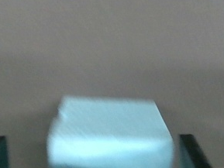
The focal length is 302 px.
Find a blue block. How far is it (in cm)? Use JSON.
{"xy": [109, 159], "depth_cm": 14.2}
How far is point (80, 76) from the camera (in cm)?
18.6
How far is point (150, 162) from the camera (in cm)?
14.4
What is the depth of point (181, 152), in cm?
14.5
